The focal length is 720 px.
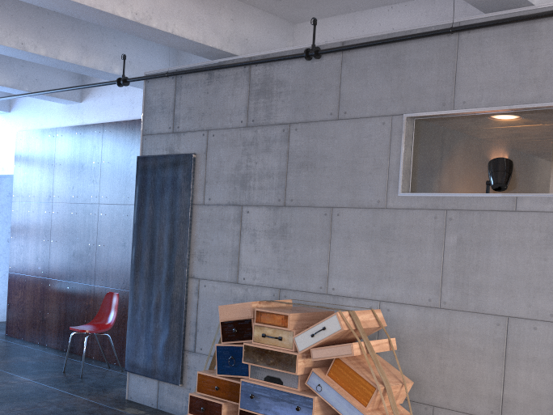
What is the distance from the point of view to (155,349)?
6970 mm

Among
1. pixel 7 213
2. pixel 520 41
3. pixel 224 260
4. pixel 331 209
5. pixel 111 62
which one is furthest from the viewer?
pixel 7 213

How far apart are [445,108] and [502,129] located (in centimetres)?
43

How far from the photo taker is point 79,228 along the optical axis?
9.82 metres

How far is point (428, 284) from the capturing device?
5.10m

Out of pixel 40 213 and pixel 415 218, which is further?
pixel 40 213

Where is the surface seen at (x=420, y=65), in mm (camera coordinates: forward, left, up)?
(5292, -1047, 1029)

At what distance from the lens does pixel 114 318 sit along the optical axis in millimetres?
8629

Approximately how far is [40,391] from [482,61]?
544 centimetres

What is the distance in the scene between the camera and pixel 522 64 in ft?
15.7

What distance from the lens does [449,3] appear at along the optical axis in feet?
20.9

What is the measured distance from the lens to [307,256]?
585 cm

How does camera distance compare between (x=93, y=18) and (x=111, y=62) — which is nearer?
(x=93, y=18)

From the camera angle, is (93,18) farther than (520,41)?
Yes

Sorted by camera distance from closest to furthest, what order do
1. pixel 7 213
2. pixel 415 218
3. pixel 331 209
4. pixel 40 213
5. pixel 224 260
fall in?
pixel 415 218
pixel 331 209
pixel 224 260
pixel 40 213
pixel 7 213

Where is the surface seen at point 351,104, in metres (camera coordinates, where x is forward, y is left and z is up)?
(5.68, -0.58, 0.80)

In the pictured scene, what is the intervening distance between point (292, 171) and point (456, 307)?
1.85 metres

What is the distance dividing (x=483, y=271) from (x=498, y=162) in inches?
29.2

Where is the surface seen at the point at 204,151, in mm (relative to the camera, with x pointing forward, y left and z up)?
(6752, 671, 518)

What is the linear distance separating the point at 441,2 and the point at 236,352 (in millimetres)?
3528

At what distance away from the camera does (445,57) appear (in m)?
5.17

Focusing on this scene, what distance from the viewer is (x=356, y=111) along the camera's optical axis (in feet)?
18.5

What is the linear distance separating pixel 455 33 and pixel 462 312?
1.95 m
